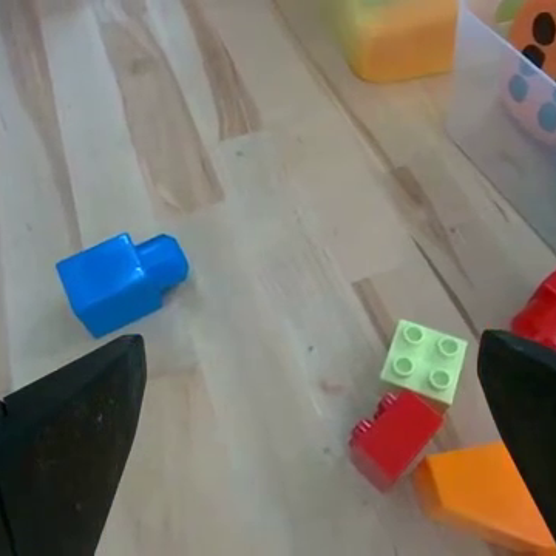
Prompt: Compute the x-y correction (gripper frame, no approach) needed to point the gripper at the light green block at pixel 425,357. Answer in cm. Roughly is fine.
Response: Right by 5 cm, down by 6 cm

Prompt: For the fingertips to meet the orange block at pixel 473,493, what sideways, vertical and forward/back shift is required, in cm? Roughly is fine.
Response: Right by 6 cm, down by 8 cm, forward by 5 cm

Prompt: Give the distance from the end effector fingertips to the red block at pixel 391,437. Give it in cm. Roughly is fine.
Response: Approximately 10 cm

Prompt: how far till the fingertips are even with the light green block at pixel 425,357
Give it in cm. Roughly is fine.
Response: Approximately 10 cm

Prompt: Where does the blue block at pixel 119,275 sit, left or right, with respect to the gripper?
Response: Left

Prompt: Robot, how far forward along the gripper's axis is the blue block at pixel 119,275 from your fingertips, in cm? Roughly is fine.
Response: Approximately 13 cm

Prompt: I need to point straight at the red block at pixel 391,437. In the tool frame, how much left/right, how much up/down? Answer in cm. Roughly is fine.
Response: Right by 3 cm, down by 7 cm

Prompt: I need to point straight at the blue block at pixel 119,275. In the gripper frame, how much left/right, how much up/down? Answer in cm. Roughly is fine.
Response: Left by 9 cm, down by 3 cm

